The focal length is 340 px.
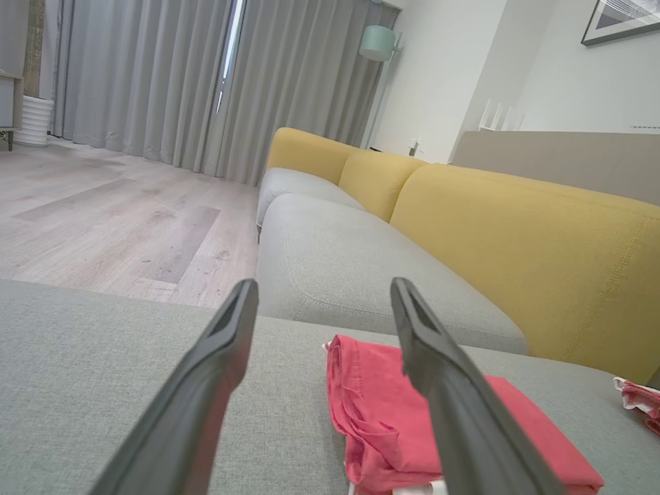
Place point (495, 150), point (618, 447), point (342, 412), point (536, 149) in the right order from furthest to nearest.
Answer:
1. point (495, 150)
2. point (536, 149)
3. point (618, 447)
4. point (342, 412)

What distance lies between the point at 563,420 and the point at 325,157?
2571mm

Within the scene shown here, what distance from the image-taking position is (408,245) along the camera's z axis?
44.38 inches

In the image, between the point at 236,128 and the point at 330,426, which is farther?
the point at 236,128

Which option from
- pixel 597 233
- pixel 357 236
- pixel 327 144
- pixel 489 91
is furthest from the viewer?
pixel 327 144

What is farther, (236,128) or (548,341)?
(236,128)

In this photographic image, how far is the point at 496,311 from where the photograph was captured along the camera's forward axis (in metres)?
0.769

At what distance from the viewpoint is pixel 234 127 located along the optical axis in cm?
337.2

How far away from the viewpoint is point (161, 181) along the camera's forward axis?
2.571 metres

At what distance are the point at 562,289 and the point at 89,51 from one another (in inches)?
155.15

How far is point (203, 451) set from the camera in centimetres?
5.9

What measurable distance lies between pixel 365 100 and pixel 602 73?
239.9cm

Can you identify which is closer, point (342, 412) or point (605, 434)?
point (342, 412)

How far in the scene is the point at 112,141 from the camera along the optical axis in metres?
3.184

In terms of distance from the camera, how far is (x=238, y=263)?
58.30 inches

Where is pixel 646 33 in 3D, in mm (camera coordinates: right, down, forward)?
(1187, -805, 1239)

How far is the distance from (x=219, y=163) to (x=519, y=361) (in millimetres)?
3428

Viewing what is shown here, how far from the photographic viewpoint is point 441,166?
4.953 ft

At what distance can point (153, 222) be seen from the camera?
1665mm

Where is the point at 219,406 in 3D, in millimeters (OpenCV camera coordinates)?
(-23, 34, 69)

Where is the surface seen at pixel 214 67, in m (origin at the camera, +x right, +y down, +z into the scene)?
(-1.099, -1.705, 3.187)

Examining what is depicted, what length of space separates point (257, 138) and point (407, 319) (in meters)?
3.617

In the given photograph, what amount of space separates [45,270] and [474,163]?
1802 millimetres
